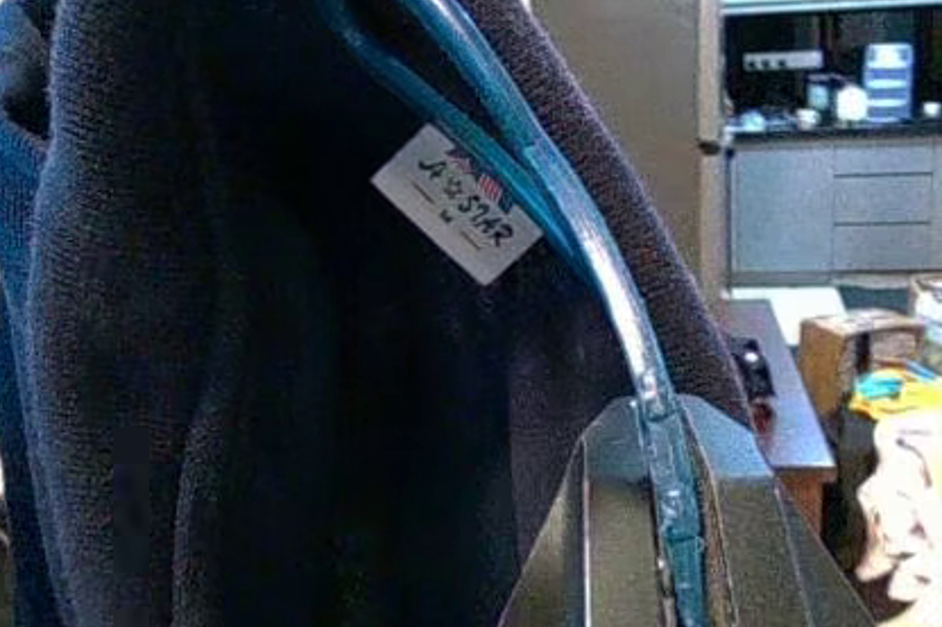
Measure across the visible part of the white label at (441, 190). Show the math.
True size ≈ 2.3 cm
Endpoints: (399, 151), (515, 259)
Size in the image = √((515 - 399)² + (259 - 151)²) = 158 px
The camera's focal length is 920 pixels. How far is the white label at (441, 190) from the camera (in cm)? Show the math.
Distance = focal length · true size / size in the image = 920 · 2.3 / 158 = 13.4 cm
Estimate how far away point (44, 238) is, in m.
0.115
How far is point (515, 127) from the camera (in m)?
0.094
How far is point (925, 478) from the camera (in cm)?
102.2
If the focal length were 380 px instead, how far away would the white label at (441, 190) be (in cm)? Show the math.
Distance = focal length · true size / size in the image = 380 · 2.3 / 158 = 5.5 cm
